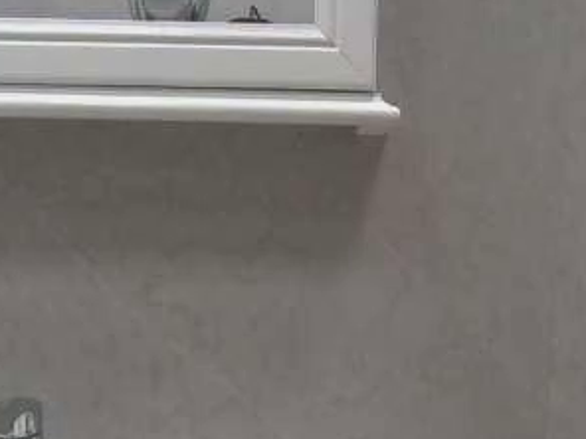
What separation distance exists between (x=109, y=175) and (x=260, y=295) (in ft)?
0.582

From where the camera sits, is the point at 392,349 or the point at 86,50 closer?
the point at 86,50

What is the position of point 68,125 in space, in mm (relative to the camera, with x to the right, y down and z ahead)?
(-204, -84, 736)

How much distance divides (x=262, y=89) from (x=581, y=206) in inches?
12.58

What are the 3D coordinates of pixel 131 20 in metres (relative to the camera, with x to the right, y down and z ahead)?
(-0.125, -0.154, 0.638)

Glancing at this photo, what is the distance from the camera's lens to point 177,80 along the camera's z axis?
61.7cm

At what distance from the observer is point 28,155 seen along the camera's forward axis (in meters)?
0.738

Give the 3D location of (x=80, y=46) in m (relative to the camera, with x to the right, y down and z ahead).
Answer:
(-0.161, -0.130, 0.619)

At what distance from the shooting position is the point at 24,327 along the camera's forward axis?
744mm

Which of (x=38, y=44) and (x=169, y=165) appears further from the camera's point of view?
(x=169, y=165)

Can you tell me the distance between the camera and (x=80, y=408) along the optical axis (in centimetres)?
74.4

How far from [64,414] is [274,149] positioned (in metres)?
0.325

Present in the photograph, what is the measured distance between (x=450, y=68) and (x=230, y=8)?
0.210 metres

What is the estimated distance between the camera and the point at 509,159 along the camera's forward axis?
717 mm

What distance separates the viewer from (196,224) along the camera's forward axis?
0.733 metres

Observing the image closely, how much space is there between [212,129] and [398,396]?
30.6 cm

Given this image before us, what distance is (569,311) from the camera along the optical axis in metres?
0.718

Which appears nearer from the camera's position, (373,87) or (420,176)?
(373,87)

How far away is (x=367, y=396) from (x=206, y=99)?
12.46 inches

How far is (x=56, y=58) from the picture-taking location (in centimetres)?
62.2

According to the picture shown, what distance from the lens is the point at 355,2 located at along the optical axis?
610mm
